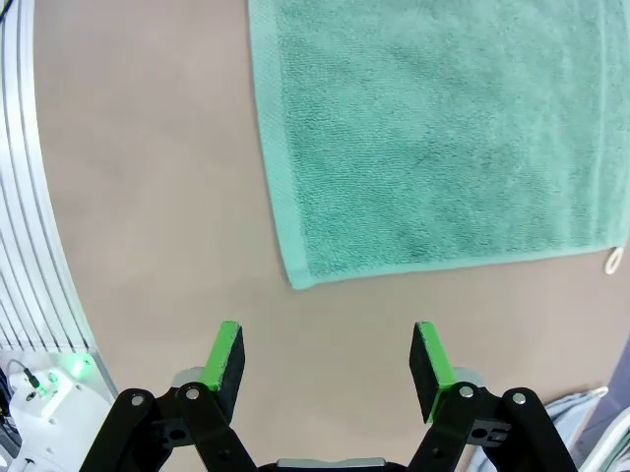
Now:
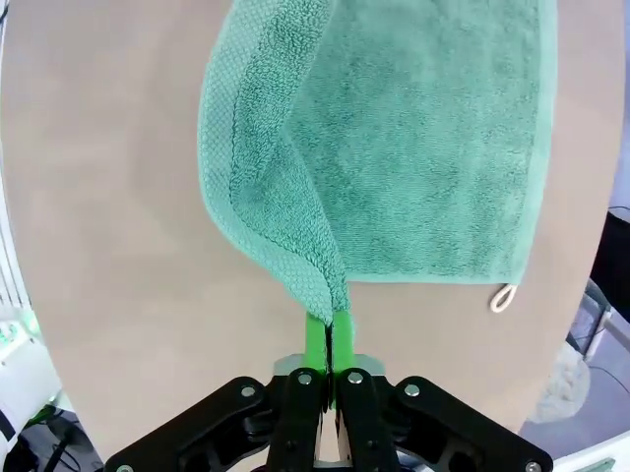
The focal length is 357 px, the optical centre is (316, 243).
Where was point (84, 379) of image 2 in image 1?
hidden
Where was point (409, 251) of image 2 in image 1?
[554, 225]
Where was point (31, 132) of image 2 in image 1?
[92, 122]
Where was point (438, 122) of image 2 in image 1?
[573, 99]
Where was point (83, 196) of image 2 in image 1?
[185, 200]
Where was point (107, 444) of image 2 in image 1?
out of view
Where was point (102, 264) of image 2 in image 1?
[215, 286]
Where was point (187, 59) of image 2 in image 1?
[334, 21]
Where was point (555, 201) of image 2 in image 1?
out of view
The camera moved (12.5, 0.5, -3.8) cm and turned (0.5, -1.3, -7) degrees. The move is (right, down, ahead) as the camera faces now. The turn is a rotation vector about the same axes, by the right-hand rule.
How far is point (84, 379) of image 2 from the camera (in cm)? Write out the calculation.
Match in image 1: hidden, so can't triangulate
Depth by eye: about 33.7 cm
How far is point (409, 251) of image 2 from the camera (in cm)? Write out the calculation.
Match in image 1: (554, 225)
Lens distortion: too large to triangulate
Depth by eye: about 27.8 cm
